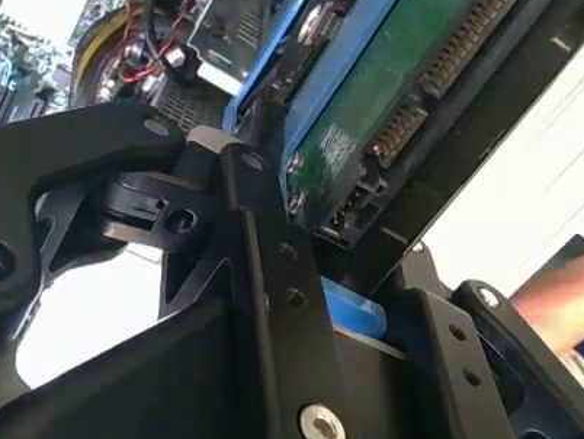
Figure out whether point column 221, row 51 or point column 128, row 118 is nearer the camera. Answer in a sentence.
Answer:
Between point column 128, row 118 and point column 221, row 51, the lens is nearest to point column 128, row 118.
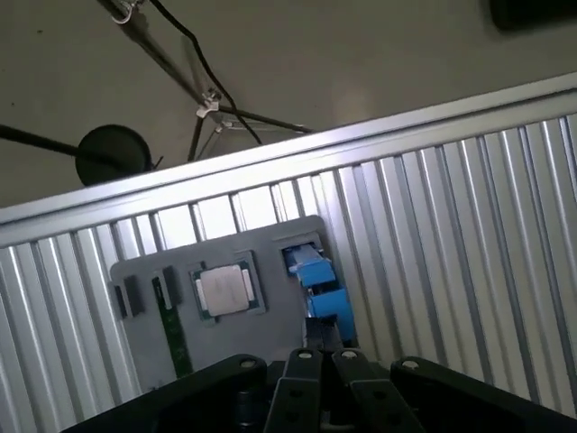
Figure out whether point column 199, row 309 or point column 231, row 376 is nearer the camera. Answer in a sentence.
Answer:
Between point column 231, row 376 and point column 199, row 309, the lens is nearest to point column 231, row 376.
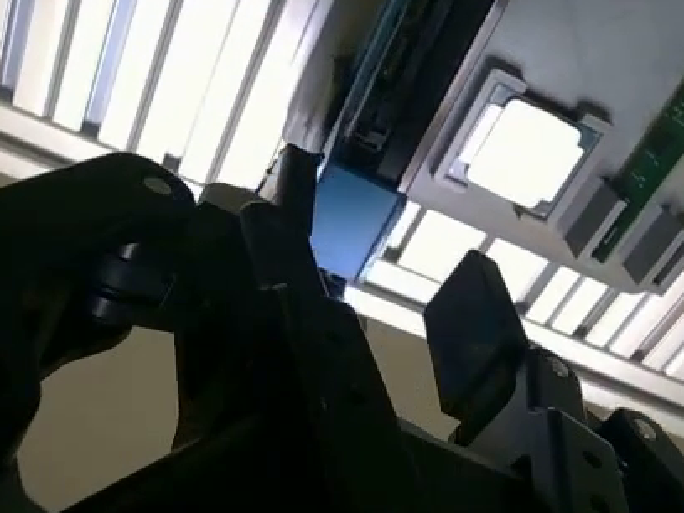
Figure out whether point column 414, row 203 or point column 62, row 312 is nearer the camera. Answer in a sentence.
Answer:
Between point column 62, row 312 and point column 414, row 203, the lens is nearest to point column 62, row 312.
